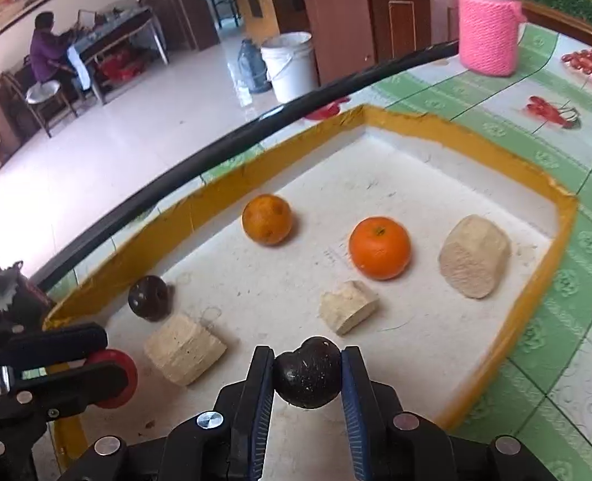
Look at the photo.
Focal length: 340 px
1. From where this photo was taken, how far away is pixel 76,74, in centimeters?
The camera is 272.1 centimeters from pixel 76,74.
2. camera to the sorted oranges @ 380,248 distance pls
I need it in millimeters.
Roughly 175 millimeters from the viewpoint.
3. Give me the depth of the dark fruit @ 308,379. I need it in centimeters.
About 10.9 centimeters.
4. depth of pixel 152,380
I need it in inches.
Estimated at 6.9 inches.
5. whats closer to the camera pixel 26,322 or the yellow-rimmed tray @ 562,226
the yellow-rimmed tray @ 562,226
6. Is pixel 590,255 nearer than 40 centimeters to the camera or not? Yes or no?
yes
